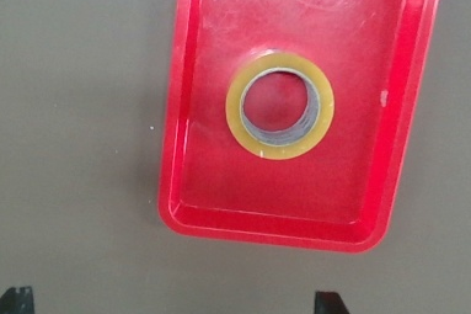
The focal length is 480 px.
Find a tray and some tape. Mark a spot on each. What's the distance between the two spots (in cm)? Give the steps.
Tray: at (219, 193), depth ≈ 56.3 cm
Tape: at (281, 106), depth ≈ 53.7 cm
Offset in the image plane ≈ 12.3 cm
Depth offset = 56.3 − 53.7 = 2.6 cm
Straight-line distance = √(offset in the image plane² + depth offset²) = √(12.3² + 2.6²) = 12.6 cm
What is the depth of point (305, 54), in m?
0.52
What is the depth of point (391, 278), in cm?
58.6
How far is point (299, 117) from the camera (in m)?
0.54
